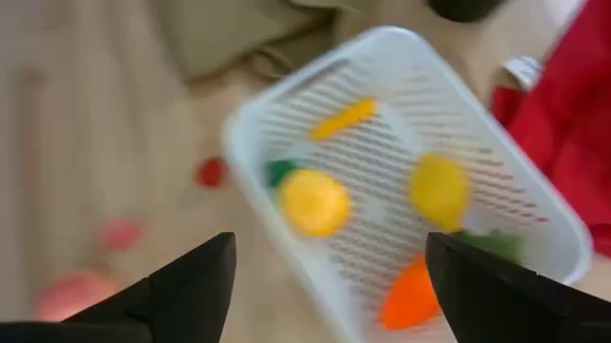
Input: From the viewpoint of someone looking back toward the camera, is the yellow lemon at (312, 204) right of the yellow pepper at (439, 188)?
Output: Yes.
Input: To pass between the yellow pepper at (439, 188) and the yellow lemon at (312, 204) without going around either, which side of the yellow lemon at (312, 204) should the fingers skim past, right or left?
Output: Right.
